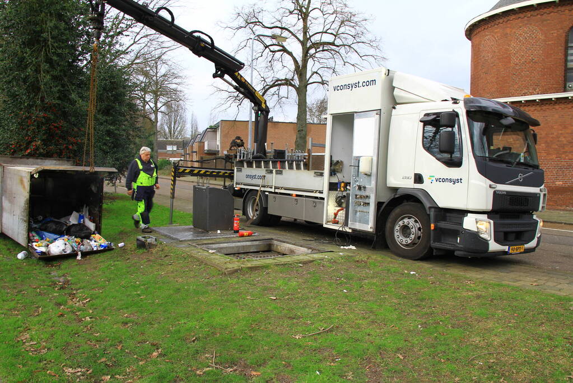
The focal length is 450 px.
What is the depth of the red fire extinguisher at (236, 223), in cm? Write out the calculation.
Opposite edges: (236, 214), (236, 233)
Actual size ~ 39.9 cm
Size in pixels = 233 - 214 = 19 px
Distance = focal length * actual size / size in pixels = 450 * 39.9 / 19 = 945.0 cm
